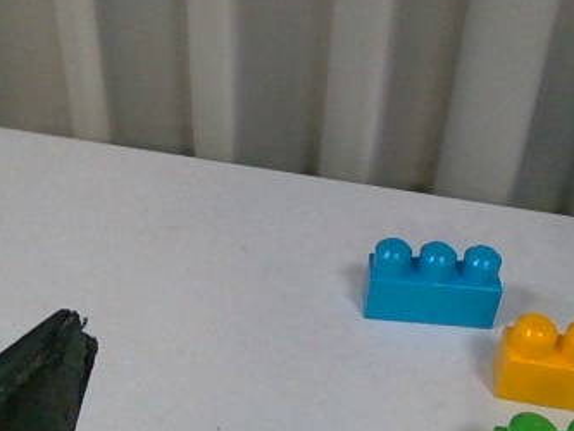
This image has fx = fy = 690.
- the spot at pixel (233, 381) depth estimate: 45.9 centimeters.
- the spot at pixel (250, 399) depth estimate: 44.6 centimeters.
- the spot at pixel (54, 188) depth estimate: 65.1 centimeters.
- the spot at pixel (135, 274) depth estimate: 55.0 centimeters.
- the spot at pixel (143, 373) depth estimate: 46.2 centimeters.
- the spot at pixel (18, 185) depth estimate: 65.4 centimeters.
